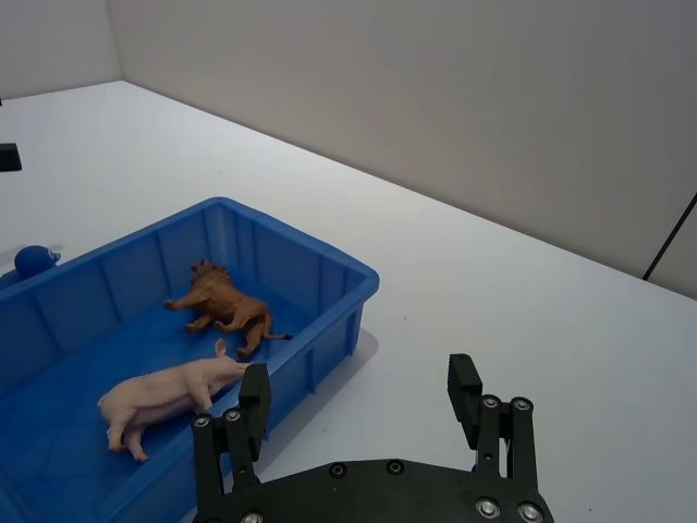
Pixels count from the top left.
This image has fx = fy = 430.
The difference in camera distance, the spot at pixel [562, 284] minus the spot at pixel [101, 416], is 15.5 cm.
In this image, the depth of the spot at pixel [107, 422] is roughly 28.0 cm.
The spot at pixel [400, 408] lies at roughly 30.9 cm from the camera.
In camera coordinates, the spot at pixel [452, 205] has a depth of 56.3 cm.
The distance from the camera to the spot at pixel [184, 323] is 35.3 cm.
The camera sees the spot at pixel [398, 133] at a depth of 56.2 cm.
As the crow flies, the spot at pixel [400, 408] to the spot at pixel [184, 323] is 18.6 cm.
